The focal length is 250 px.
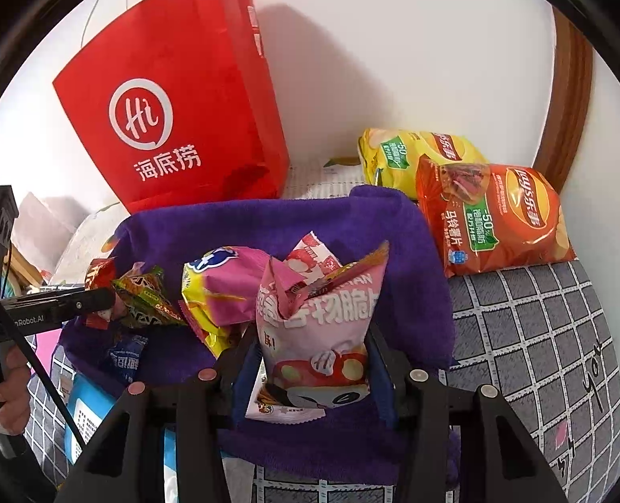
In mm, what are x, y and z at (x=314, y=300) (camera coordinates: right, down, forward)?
(2, 18, 89)

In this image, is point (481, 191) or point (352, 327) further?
point (481, 191)

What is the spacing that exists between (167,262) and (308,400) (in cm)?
22.4

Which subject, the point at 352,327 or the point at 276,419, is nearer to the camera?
the point at 352,327

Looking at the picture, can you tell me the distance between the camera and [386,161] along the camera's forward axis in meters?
0.233

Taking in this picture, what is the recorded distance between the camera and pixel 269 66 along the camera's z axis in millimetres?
247

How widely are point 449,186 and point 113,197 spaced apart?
0.570 m

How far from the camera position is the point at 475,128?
0.287m

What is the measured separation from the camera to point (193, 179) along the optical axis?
0.239 meters

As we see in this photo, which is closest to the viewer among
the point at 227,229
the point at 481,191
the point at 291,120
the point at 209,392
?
the point at 209,392

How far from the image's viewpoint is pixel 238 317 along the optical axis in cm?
14.1

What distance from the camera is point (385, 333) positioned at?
0.527 ft

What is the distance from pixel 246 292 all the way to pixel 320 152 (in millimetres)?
273

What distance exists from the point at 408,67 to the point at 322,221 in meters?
0.246

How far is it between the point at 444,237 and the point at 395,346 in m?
0.094

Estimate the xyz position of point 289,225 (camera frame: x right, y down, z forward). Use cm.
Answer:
(-1.9, -2.5, 23.3)

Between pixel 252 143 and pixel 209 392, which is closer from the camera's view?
pixel 209 392

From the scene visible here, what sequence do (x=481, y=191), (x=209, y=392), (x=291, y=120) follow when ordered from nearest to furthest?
(x=209, y=392)
(x=481, y=191)
(x=291, y=120)

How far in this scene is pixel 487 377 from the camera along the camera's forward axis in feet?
0.417

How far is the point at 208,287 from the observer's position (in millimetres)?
131

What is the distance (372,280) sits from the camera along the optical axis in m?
0.096

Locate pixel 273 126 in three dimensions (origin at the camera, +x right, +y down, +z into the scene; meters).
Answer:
(-0.043, -0.146, 0.258)
